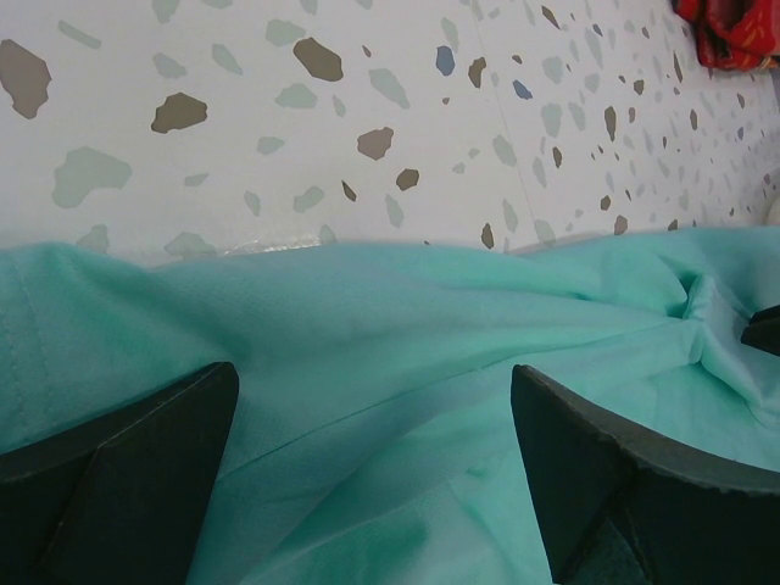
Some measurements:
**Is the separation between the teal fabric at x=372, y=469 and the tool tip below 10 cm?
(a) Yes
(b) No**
(a)

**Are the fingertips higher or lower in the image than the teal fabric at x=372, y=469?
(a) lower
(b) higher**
(b)

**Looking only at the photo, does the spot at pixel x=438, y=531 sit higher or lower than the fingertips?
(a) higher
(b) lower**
(b)

